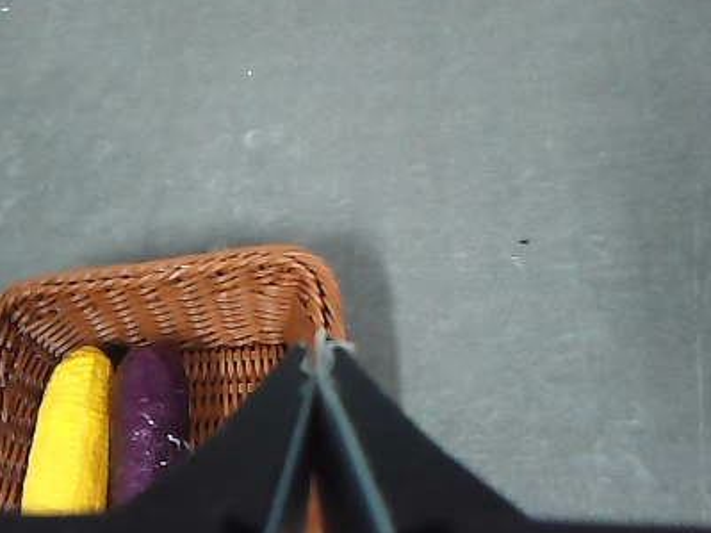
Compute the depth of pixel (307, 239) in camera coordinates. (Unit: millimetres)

Roughly 490 mm.

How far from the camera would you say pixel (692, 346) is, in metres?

I'd estimate 0.437 m.

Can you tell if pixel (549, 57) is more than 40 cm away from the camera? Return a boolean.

True

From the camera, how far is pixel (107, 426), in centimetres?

Roughly 40.8 cm.

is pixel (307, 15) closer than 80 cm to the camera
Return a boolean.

True

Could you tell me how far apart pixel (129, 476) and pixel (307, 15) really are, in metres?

0.343 m

